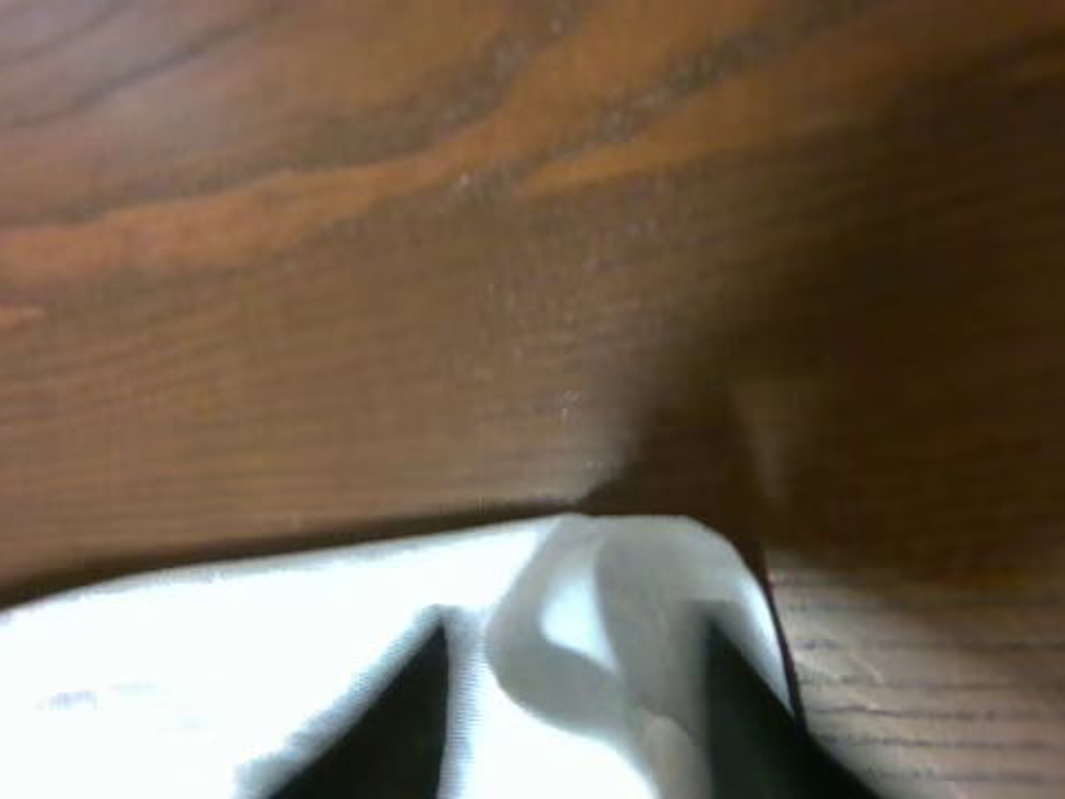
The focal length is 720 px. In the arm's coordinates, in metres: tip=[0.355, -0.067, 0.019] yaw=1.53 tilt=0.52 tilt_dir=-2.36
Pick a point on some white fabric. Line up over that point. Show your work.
White fabric: pixel (165, 684)
Going straight down, the gripper lands at: (637, 594)
Error right in the image ≈ -0.124 m
Error up in the image ≈ -0.044 m
Image right, in the arm's axes = (cos(yaw), sin(yaw)) = (cos(1.53), sin(1.53)) = (0.041, 0.999)
Image up, in the arm's axes = (-sin(yaw), cos(yaw)) = (-0.999, 0.041)
Move = error right × image right + error up × image up = -0.124 × (0.041, 0.999) + (-0.044) × (-0.999, 0.041) = (0.039, -0.126) m
Goal = tip + move = (0.355, -0.067) + (0.039, -0.126) = (0.394, -0.193) m
Distance to move = √(0.039² + (-0.126)²) = 0.132 m
Lined up before moving (within 0.02 m)? 0.132 ≥ 0.02, so no
